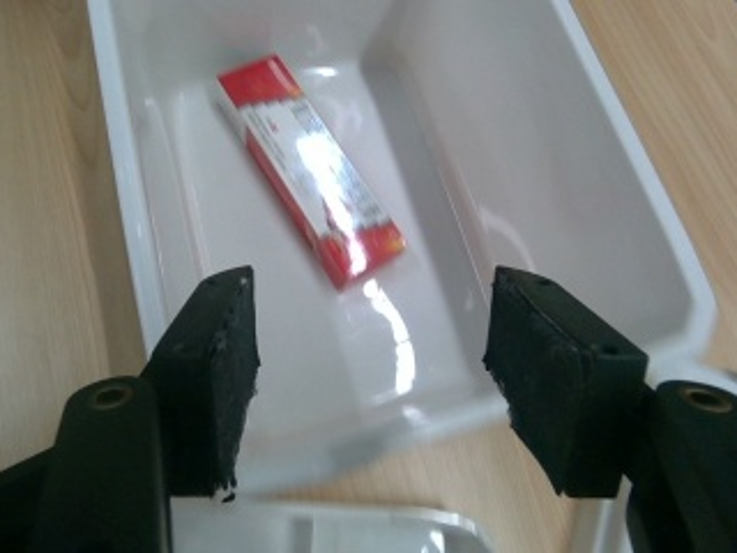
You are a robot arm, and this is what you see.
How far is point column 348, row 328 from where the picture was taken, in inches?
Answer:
about 11.0 in
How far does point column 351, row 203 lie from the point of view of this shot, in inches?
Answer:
about 11.1 in
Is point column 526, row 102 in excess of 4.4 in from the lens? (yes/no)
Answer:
yes
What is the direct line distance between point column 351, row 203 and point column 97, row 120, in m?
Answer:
about 0.163 m
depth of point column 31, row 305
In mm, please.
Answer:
about 253 mm
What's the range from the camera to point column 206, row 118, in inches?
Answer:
about 11.8 in
